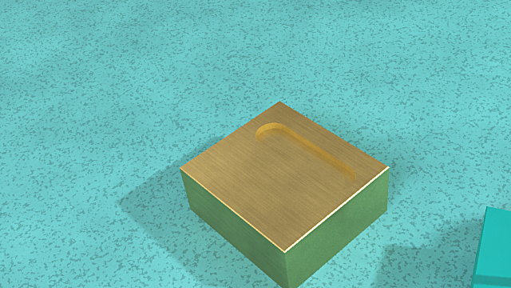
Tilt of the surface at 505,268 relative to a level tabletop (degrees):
0
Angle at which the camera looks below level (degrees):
43
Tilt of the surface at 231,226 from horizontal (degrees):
90
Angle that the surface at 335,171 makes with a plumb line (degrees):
90
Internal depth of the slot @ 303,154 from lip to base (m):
0.005
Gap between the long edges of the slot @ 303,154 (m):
0.021
